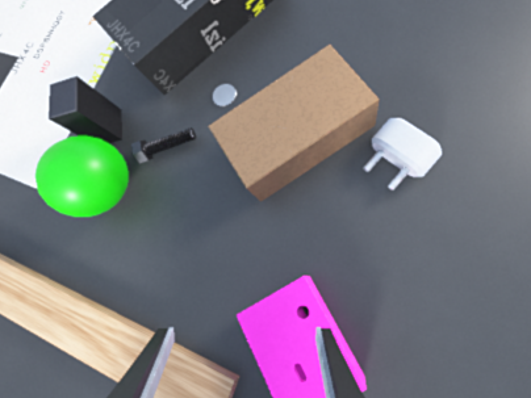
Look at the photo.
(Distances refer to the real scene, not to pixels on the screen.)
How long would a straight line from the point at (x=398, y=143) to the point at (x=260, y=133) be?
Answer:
0.085 m
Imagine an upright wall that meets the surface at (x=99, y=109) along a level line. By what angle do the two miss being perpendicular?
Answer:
90 deg
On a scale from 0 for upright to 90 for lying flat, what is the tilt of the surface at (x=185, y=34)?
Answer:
0 deg
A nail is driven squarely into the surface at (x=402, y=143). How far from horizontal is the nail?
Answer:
89 deg
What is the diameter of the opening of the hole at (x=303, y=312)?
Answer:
0.007 m
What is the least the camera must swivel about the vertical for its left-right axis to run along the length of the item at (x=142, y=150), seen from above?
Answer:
15 deg
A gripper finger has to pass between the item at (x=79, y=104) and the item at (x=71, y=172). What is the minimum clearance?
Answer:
0.010 m
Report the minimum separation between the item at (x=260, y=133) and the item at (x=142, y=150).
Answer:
0.024 m
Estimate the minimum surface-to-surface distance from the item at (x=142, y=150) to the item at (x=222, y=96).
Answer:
0.027 m
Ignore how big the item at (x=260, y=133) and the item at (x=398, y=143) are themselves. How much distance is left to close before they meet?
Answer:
0.007 m
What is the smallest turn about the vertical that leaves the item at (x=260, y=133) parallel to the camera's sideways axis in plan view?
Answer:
31 deg
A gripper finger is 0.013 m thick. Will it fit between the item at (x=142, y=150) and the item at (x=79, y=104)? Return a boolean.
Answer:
True
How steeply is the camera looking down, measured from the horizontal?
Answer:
71 deg
